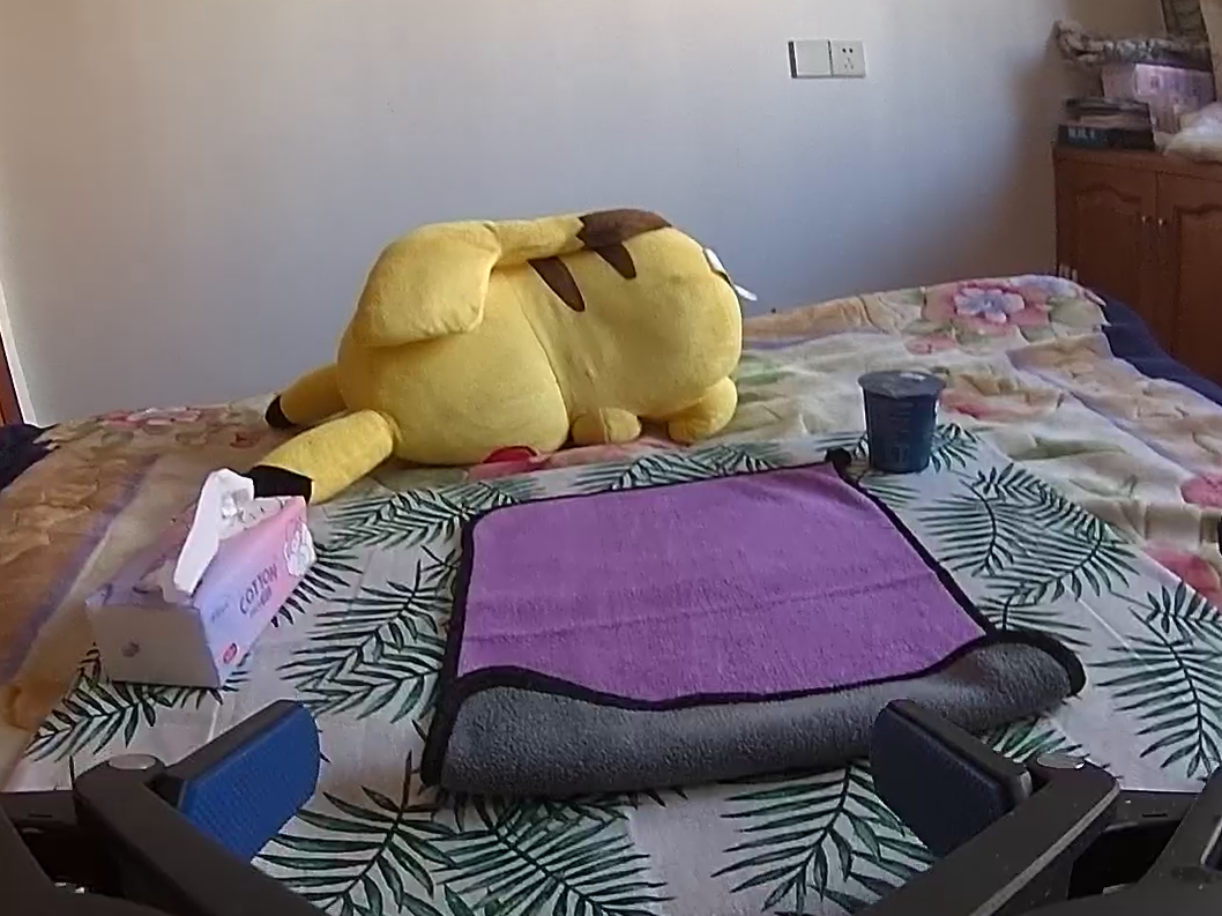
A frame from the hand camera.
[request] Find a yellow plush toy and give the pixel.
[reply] (548, 357)
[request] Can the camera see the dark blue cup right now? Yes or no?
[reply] Yes.
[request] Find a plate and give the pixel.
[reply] Not found.
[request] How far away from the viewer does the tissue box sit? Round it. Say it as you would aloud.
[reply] Forty-three centimetres.
